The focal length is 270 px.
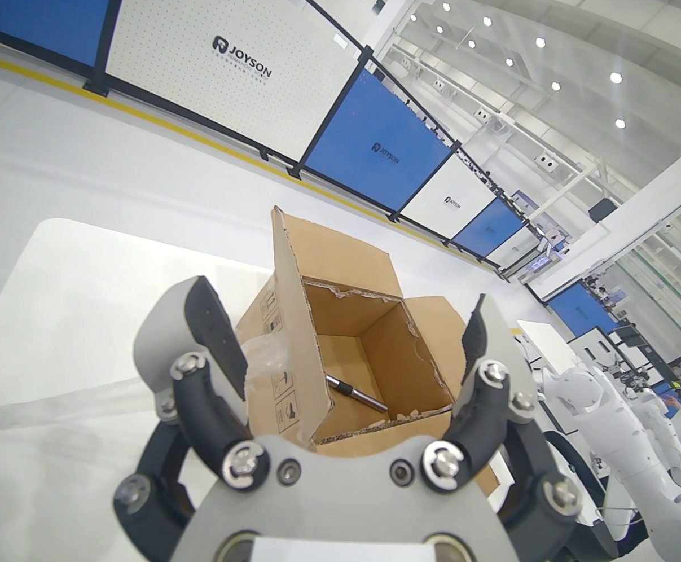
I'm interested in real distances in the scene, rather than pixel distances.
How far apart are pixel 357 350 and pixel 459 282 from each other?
311.6cm

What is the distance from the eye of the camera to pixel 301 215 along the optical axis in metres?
2.156

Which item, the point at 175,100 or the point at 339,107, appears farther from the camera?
the point at 339,107

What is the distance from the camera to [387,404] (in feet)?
1.828

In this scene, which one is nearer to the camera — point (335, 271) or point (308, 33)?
point (335, 271)

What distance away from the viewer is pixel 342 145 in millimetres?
2460

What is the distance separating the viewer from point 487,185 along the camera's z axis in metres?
3.349

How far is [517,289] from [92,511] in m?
6.027

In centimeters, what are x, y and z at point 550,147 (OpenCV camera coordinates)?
(513.9, -328.4, 627.2)

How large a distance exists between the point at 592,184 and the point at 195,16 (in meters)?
7.521

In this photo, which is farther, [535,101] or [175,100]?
[535,101]

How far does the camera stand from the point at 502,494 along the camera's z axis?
60.1 cm

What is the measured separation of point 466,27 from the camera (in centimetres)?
627.5

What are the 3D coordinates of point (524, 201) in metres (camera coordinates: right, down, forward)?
(4.317, -1.881, 6.153)

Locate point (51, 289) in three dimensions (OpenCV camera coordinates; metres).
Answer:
(-0.389, 0.012, 0.345)

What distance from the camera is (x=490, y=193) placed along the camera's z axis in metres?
3.467

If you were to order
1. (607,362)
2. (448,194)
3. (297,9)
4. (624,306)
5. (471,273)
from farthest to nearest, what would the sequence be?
(624,306) > (471,273) > (448,194) > (607,362) > (297,9)

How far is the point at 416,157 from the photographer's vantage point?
2.782 meters

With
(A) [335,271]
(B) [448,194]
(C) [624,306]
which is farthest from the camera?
(C) [624,306]

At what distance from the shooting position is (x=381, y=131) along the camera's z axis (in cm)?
244.8

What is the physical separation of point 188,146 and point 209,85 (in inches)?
17.67

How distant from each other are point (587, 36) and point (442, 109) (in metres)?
3.376

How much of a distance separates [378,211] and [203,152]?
2.022 metres
